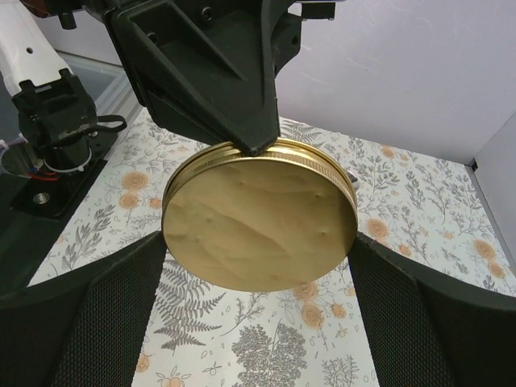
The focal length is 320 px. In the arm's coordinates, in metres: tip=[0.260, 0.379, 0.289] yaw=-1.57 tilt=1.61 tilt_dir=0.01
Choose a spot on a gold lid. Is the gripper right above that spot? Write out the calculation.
Gold lid: at (266, 222)
Spot straight below the gripper: (255, 237)
Offset right in the picture ≈ 0.000 m
Offset up in the picture ≈ -0.008 m (measured parallel to the ground, though from here the point appears above the landing spot)
Picture right, in the arm's axes = (cos(yaw), sin(yaw)) = (cos(-1.57), sin(-1.57)) = (0.001, -1.000)
Picture up, in the arm's axes = (-sin(yaw), cos(yaw)) = (1.000, 0.001)
Move = offset right · picture right + offset up · picture up = 0.000 · (0.001, -1.000) + (-0.008) · (1.000, 0.001) = (-0.008, 0.000) m
Goal = tip + move = (0.260, 0.379) + (-0.008, 0.000) = (0.252, 0.379) m
Length of the move = √((-0.008)² + 0.000²) = 0.008 m
Lined up (within 0.02 m)? 0.008 < 0.02, so yes
